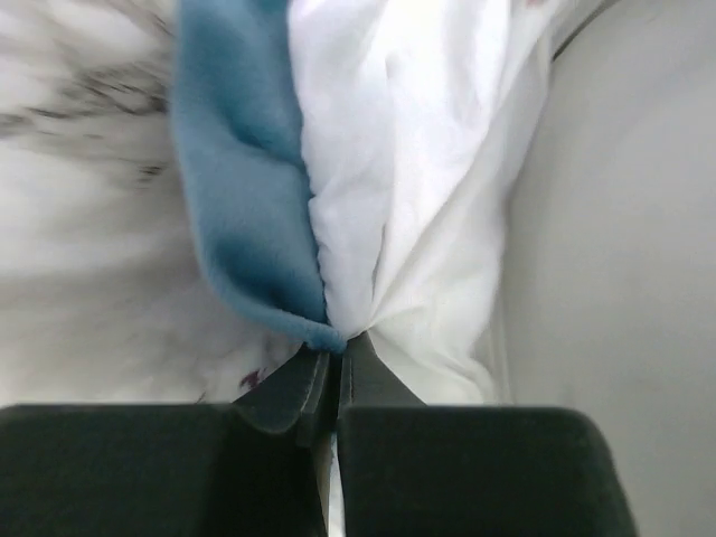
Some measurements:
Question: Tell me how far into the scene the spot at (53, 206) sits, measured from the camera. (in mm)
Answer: 110 mm

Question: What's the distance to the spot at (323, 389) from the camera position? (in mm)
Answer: 88 mm

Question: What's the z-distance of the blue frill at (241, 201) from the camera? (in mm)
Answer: 116 mm

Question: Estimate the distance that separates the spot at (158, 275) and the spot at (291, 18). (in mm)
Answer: 84 mm

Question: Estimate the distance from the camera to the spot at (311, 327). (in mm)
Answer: 117 mm

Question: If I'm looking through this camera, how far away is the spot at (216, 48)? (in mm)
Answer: 112 mm

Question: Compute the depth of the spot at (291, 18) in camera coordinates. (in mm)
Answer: 121 mm

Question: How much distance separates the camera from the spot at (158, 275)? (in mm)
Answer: 133 mm

